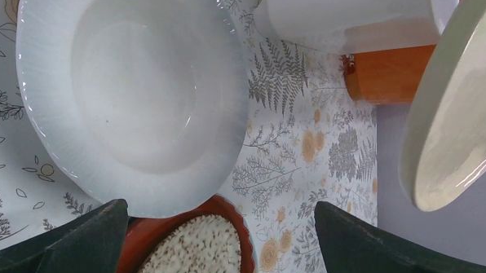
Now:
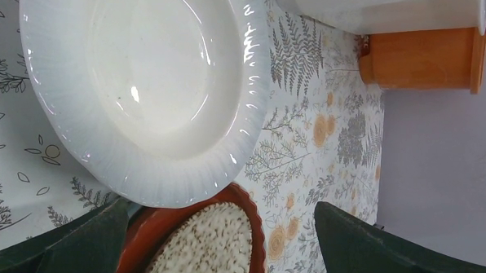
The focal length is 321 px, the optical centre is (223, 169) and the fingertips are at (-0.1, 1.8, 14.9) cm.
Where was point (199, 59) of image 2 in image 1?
[181, 84]
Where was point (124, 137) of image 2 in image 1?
[109, 155]
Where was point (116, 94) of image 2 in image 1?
[104, 118]
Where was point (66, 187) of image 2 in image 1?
[60, 201]
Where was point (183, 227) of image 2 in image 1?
[169, 237]
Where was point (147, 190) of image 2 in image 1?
[132, 202]
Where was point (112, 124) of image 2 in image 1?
[99, 144]
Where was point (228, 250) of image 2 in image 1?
[217, 261]
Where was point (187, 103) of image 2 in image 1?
[171, 124]
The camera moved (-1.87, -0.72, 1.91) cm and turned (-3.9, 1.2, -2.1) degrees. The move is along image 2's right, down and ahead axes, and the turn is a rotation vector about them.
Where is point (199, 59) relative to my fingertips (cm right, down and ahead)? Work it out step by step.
Match in image 1: (181, 84)
Lens distortion: small
With the camera's turn undone = (181, 84) rotated by (3.9, -1.2, 2.1) degrees = (177, 58)
Shift in x = 177 - 199 = -22 px
Pixels from centre = 177 - 223 = -46 px
Depth = (focal length * move right - pixels from centre * move ahead) / shift = (321 * (-1.87) - (-46) * 1.91) / (-22) = (-600.27 - (-87.86)) / (-22) = -512.41 / (-22) = 23.3 cm
Right of the camera = (x - centre x) * depth / focal length = (199 - 223) * 23.3 / 321 = -1.7 cm
Down from the camera = (y - centre y) * depth / focal length = (59 - 169) * 23.3 / 321 = -8.0 cm
Offset = (right, down, depth) - fingertips = (-1.7, -8.0, 23.3) - (-0.1, 1.8, 14.9) = (-1.6, -9.8, 8.4) cm
Would the fingertips close on that exact spot? no
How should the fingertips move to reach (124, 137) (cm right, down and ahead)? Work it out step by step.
Match in image 1: (109, 155)
Lens distortion: small
With the camera's turn undone = (109, 155) rotated by (3.9, -1.2, 2.1) degrees = (102, 128)
Shift in x = 102 - 124 = -22 px
Pixels from centre = 102 - 223 = -121 px
Depth = (focal length * move right - pixels from centre * move ahead) / shift = (321 * (-1.87) - (-121) * 1.91) / (-22) = (-600.27 - (-231.11)) / (-22) = -369.16 / (-22) = 16.8 cm
Right of the camera = (x - centre x) * depth / focal length = (124 - 223) * 16.8 / 321 = -5.2 cm
Down from the camera = (y - centre y) * depth / focal length = (137 - 169) * 16.8 / 321 = -1.7 cm
Offset = (right, down, depth) - fingertips = (-5.2, -1.7, 16.8) - (-0.1, 1.8, 14.9) = (-5.1, -3.5, 1.9) cm
Would the fingertips close on that exact spot? no
